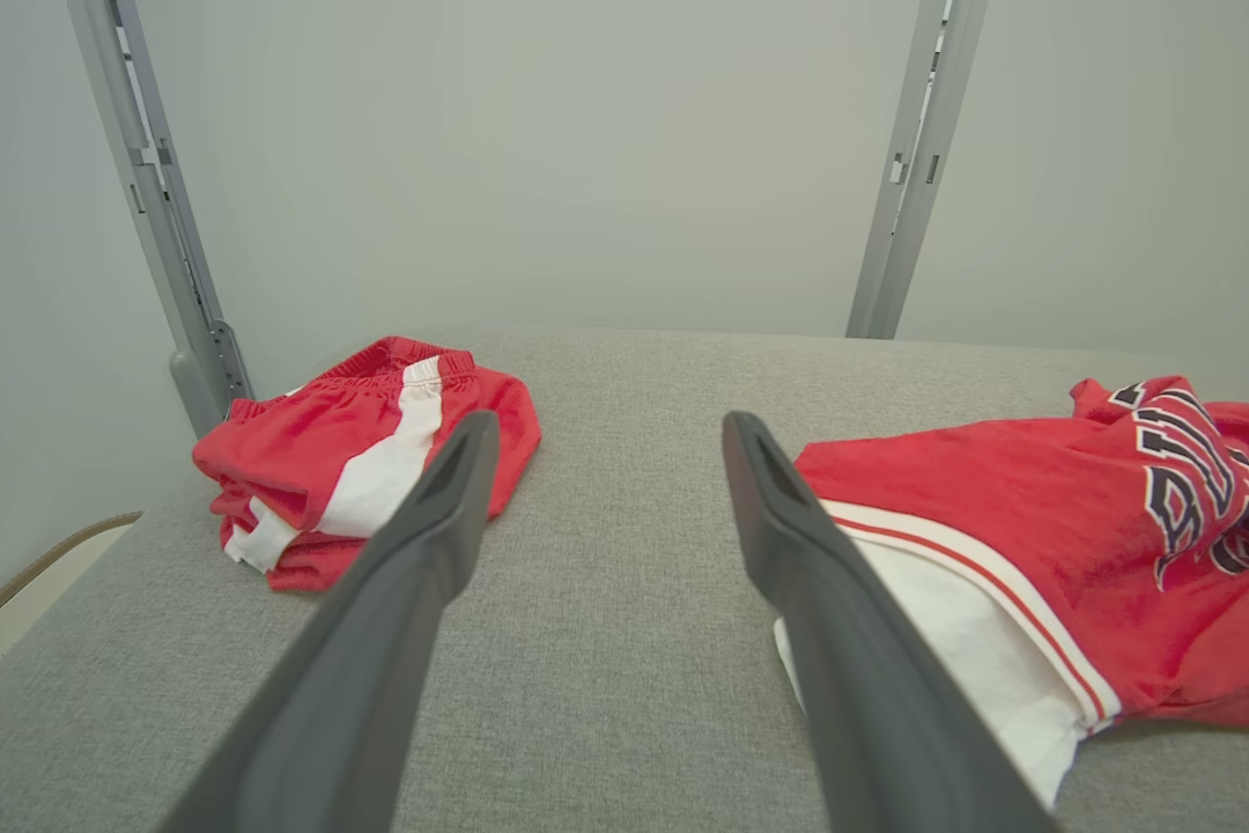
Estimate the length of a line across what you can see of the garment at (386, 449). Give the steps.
Actual size ≈ 18.2 cm
Edges: (224, 518), (526, 390)
Size in pixels = √((526 - 224)² + (518 - 390)²) = 328 px
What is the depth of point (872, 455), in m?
0.28
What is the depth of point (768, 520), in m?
0.08
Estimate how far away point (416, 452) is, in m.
0.29
